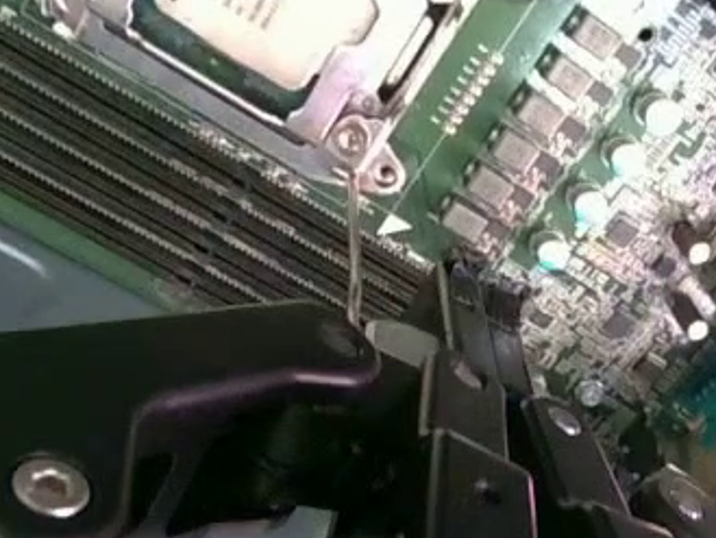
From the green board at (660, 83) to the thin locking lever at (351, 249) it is 0.084 metres.
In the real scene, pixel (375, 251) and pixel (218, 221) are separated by 0.040 metres, point to point.
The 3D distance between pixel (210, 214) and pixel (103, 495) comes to 0.152 metres.
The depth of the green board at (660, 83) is 0.204 metres.
